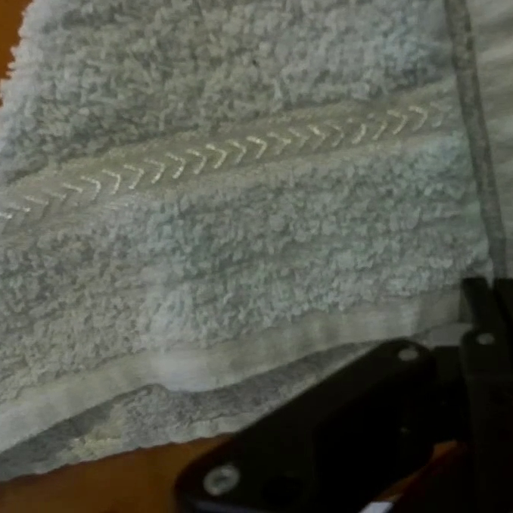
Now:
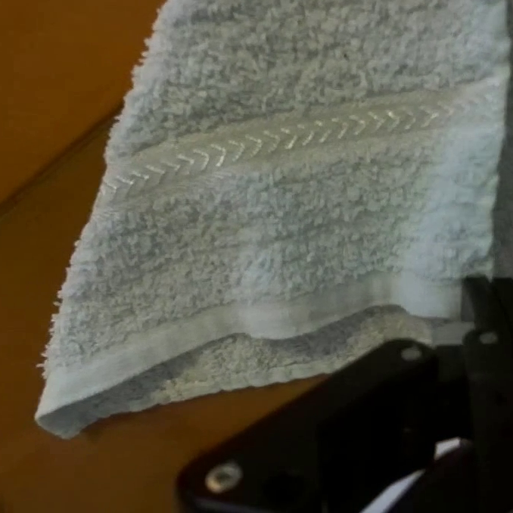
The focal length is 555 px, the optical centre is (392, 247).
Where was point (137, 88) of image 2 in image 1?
[5, 106]
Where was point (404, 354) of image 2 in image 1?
on the gripper
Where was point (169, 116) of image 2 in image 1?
[47, 139]
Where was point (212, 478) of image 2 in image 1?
on the gripper
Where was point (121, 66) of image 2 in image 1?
out of view
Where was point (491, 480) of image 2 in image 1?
on the gripper
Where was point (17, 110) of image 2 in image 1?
out of view
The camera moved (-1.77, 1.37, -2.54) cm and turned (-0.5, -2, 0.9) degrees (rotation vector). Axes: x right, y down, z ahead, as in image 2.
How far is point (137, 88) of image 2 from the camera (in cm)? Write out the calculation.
Same point in image 1: (5, 106)
Lens distortion: small
Corrected for the turn = (5, 106) rotated by (0.5, 2, -0.9) degrees = (30, 110)
Disparity in x = 30 − 137 = -107 px
Pixels from centre = 30 − 392 = -362 px
Depth = (focal length × move right − pixels from centre × move ahead) / disparity = (555 × (-1.77) − (-362) × (-2.54)) / (-107) = (-982.35 − 919.48) / (-107) = -1901.83 / (-107) = 17.8 cm
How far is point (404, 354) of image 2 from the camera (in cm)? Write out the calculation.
Same point in image 1: it moves with the camera, so can't triangulate
Depth by eye ≈ 11.9 cm
